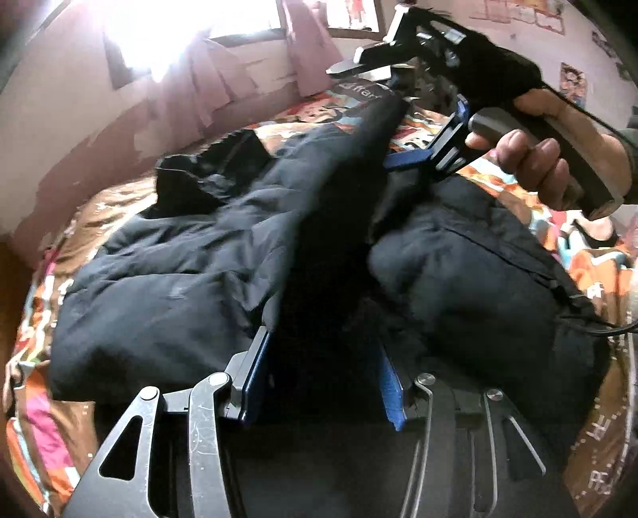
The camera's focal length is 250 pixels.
Of the spot at pixel (160, 148) and the spot at pixel (514, 189), nearest the camera position is the spot at pixel (514, 189).
Along the camera's viewing axis, the spot at pixel (417, 210) is 0.27 m out.
Along the camera's viewing axis, the spot at pixel (239, 157) is 0.40 m out.
The distance separating the spot at pixel (256, 96) and the spot at pixel (417, 210) is roughly 1.10 m.
From the camera, the spot at pixel (256, 96) is more distant than the spot at pixel (268, 126) by 0.39 m.
